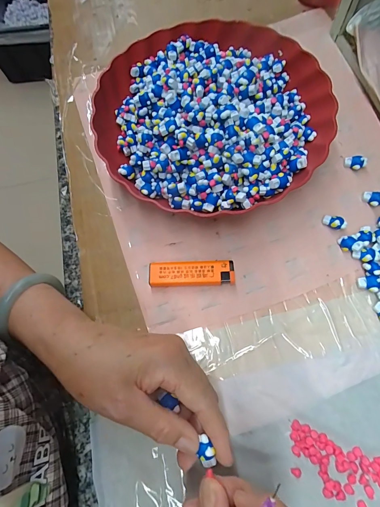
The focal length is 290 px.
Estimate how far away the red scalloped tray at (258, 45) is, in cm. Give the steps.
Opposite edges: (91, 117), (336, 117)
Actual size: about 26.8 cm
Size in pixels = 336 - 91 = 245 px
Depth = focal length * actual size / size in pixels = 290 * 26.8 / 245 = 31.7 cm
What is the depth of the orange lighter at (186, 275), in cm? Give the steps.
Opposite edges: (148, 275), (234, 272)
Actual size: about 8.3 cm
Size in pixels = sqrt((234 - 148)^2 + (275 - 272)^2) = 86 px
Depth = focal length * actual size / size in pixels = 290 * 8.3 / 86 = 28.0 cm
